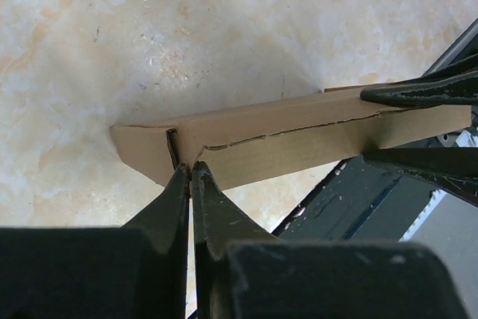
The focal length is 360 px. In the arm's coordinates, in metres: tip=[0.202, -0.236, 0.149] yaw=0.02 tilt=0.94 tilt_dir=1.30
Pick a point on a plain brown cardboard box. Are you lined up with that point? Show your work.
Plain brown cardboard box: pixel (263, 140)
Spot straight below the gripper: (160, 160)
Offset right in the image ≈ 0.032 m
Offset up in the image ≈ 0.012 m
Image right, in the arm's axes = (cos(yaw), sin(yaw)) = (cos(0.02), sin(0.02)) = (1.000, 0.020)
Image up, in the arm's axes = (-sin(yaw), cos(yaw)) = (-0.020, 1.000)
Move = offset right × image right + offset up × image up = 0.032 × (1.000, 0.020) + 0.012 × (-0.020, 1.000) = (0.032, 0.013) m
Target = tip + move = (0.202, -0.236) + (0.032, 0.013) = (0.234, -0.223) m
Distance to move = √(0.032² + 0.013²) = 0.035 m
Lined up (within 0.02 m)? 0.035 ≥ 0.02, so no
